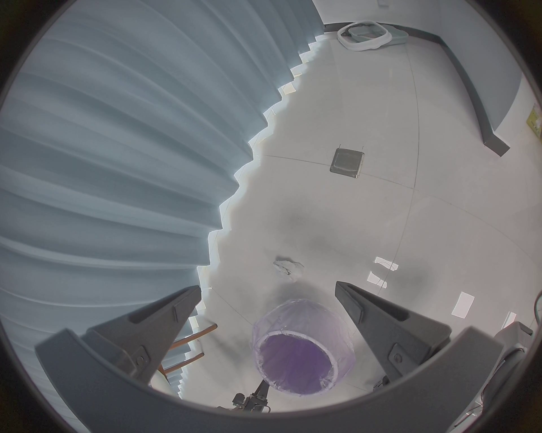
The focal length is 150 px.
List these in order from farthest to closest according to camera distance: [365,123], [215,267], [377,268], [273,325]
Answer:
1. [215,267]
2. [365,123]
3. [377,268]
4. [273,325]

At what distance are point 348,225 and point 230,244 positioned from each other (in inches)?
22.29

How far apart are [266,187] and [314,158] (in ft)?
0.851

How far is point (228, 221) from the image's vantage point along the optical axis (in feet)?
2.573

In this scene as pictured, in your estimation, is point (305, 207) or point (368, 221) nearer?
point (368, 221)

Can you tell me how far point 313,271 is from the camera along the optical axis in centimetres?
52.1

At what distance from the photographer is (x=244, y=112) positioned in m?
0.620

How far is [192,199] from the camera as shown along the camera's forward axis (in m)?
0.636

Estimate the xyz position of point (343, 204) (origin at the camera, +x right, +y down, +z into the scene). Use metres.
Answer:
(0.273, -0.044, 0.510)

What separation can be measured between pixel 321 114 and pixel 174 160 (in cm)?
69.6

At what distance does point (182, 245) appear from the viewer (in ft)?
2.091

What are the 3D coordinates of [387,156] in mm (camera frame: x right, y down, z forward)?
(455, -233, 444)

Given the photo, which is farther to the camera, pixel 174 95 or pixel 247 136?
pixel 247 136

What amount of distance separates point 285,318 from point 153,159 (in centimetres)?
64.2

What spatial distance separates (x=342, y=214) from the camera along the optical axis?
1.658ft

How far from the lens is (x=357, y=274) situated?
44.1cm

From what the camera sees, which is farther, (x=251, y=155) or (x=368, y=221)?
(x=251, y=155)

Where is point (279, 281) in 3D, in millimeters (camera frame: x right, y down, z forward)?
(40, 272, 578)

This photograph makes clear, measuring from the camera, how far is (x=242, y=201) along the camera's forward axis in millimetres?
760

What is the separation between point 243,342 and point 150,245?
0.648 metres

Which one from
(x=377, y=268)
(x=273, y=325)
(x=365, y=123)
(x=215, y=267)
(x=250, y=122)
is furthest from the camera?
(x=215, y=267)

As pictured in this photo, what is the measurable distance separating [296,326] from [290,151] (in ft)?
2.268

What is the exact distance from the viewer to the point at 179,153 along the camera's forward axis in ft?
1.467
